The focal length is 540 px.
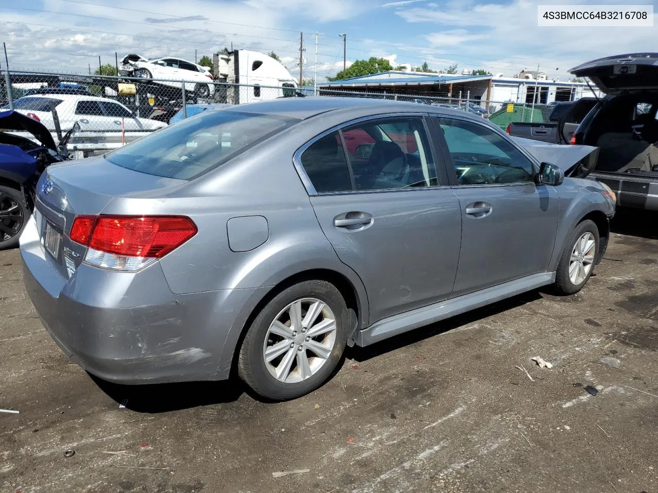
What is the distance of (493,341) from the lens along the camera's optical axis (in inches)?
159

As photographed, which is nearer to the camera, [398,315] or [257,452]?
[257,452]

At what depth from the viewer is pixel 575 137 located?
8117 mm

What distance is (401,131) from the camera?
11.6 feet

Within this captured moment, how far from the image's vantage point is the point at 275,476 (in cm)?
250

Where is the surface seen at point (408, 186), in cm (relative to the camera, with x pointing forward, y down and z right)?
(343, -38, 51)

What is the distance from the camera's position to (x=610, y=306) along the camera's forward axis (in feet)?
15.8

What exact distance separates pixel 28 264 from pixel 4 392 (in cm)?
76

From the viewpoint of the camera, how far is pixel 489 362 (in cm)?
370

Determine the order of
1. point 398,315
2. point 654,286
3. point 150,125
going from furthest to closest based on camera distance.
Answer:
point 150,125 > point 654,286 > point 398,315

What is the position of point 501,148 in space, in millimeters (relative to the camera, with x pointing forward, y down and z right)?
(4090, -748, 1314)

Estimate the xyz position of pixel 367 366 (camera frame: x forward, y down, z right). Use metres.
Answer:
(3.59, 0.80, 0.26)

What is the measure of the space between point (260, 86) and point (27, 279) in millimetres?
8380

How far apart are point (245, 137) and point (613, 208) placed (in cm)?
376

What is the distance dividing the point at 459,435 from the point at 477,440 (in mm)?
97

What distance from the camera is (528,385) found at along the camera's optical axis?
11.2 feet

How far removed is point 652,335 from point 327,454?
9.86 ft

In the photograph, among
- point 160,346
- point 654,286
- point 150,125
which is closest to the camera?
point 160,346

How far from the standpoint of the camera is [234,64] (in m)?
26.8

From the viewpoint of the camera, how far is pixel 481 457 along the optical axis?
2.68 metres

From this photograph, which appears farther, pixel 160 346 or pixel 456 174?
pixel 456 174

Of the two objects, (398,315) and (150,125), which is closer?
(398,315)

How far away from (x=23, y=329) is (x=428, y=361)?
116 inches
